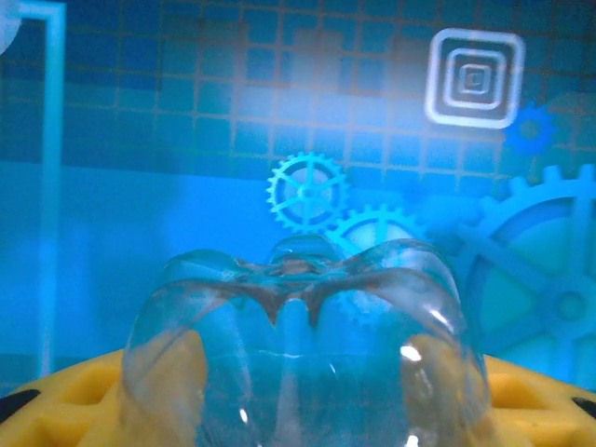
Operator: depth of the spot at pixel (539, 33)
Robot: 35.0 cm
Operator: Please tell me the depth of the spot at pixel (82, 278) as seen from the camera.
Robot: 35.6 cm
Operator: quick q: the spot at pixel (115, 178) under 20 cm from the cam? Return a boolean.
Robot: False
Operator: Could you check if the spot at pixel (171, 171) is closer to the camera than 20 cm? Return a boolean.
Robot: False
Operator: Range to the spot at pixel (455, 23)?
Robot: 34.7 cm
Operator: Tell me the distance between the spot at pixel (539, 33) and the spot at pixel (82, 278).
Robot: 50.9 cm
